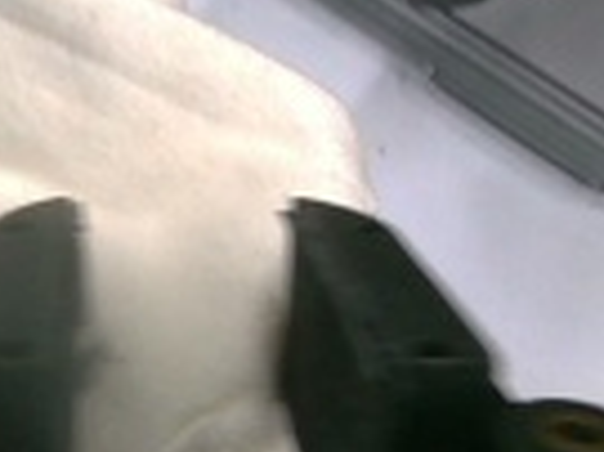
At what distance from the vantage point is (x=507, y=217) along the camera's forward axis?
0.19 meters

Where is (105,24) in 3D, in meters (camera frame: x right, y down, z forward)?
(-0.021, -0.022, 0.103)

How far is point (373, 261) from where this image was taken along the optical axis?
0.09 metres

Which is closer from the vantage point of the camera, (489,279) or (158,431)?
(158,431)

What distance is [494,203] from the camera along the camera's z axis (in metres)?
0.19

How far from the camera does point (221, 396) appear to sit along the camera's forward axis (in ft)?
0.32

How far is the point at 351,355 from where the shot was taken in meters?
0.08

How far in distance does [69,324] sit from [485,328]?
0.11 meters

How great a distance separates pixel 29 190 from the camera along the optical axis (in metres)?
0.10

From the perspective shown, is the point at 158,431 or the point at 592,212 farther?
the point at 592,212

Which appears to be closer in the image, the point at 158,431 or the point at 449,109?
the point at 158,431

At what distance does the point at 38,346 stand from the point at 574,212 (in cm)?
14.4

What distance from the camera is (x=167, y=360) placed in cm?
9.6

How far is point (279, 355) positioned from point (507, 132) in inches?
4.42

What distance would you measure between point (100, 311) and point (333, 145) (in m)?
0.04

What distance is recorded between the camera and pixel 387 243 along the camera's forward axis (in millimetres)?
96

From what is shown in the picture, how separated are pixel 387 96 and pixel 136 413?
0.358 feet

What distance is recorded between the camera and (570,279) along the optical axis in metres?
0.19

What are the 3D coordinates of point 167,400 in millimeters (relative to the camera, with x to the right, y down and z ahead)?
(-13, 17, 96)

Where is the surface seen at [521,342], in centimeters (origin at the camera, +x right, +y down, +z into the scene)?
(3.7, 2.0, 18.2)

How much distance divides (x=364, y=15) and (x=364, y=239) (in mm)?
106
